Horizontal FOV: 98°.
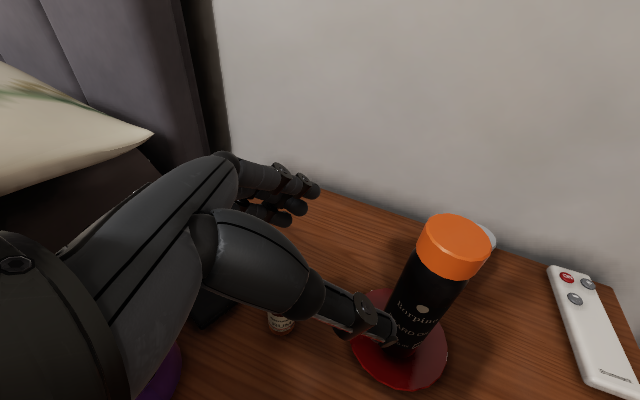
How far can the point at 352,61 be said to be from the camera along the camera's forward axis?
14.79 inches

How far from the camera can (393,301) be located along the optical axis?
26.2 centimetres

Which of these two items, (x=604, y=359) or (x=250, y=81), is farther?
(x=250, y=81)

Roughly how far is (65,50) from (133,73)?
13.5 centimetres

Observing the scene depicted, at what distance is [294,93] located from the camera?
0.438 meters

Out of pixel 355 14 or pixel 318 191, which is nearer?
pixel 318 191

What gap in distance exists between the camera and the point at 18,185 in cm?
23.8

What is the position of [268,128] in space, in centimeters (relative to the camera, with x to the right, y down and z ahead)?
(-9.2, -12.8, 49.8)

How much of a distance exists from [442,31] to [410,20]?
3.9 centimetres

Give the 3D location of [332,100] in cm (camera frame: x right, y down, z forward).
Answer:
(1.9, -15.0, 42.0)

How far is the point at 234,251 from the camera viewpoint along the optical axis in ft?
0.250

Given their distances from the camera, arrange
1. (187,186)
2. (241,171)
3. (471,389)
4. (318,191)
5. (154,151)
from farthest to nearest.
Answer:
(154,151), (471,389), (318,191), (241,171), (187,186)

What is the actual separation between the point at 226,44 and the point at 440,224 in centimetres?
41.6

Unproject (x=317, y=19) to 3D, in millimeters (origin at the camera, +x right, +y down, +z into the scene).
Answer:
(-3, -234, 362)

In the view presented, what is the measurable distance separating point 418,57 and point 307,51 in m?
0.150

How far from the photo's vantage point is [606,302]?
1.255 ft

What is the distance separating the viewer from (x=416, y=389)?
10.75 inches

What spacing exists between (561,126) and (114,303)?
43.6cm

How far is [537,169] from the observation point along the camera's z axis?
1.196 feet

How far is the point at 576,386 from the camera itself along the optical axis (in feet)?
0.983

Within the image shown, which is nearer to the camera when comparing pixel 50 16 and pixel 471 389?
pixel 471 389

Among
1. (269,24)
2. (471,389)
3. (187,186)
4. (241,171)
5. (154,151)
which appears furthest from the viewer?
(154,151)

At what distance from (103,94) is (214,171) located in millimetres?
501
